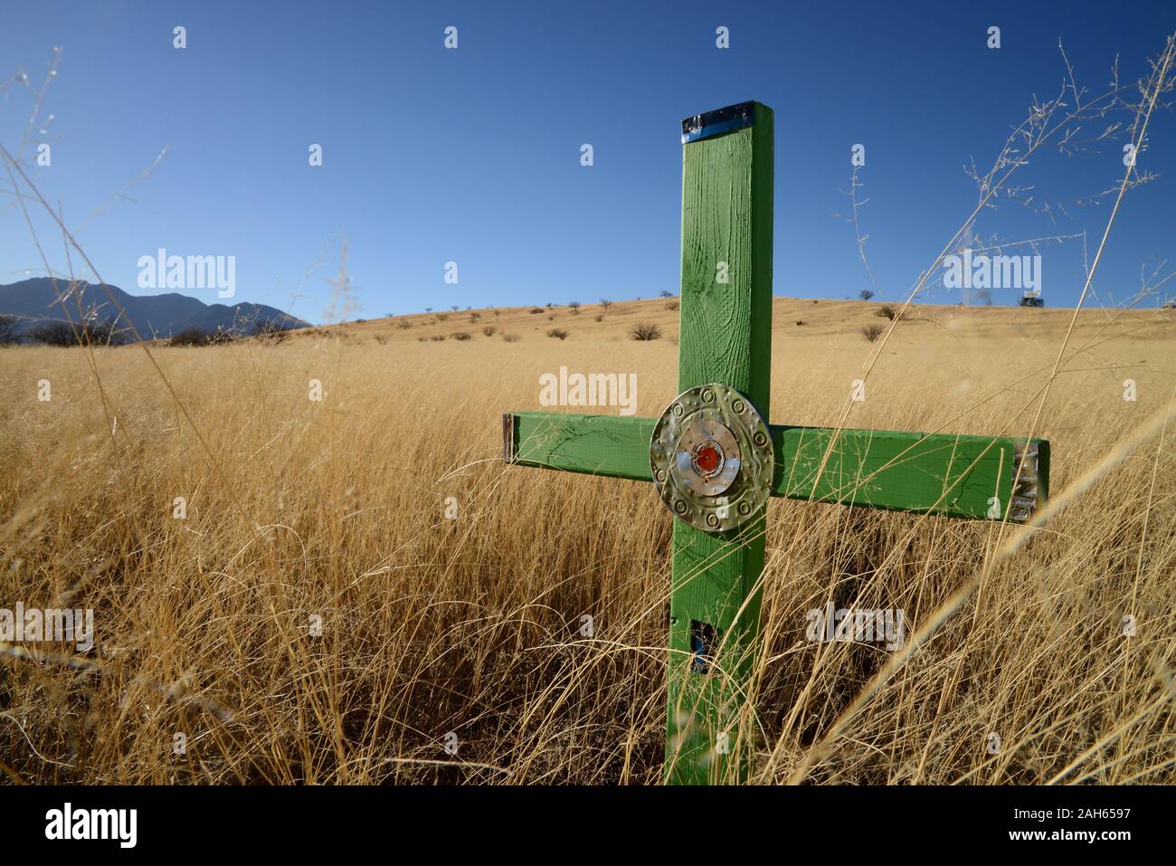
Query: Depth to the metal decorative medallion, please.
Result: 0.605 meters
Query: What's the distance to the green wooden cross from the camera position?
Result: 0.593 meters
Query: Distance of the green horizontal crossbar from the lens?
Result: 0.588 meters
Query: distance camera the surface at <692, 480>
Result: 0.617 meters
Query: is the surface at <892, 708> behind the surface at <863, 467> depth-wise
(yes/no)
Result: Yes
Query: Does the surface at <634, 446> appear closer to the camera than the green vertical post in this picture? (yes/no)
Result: No
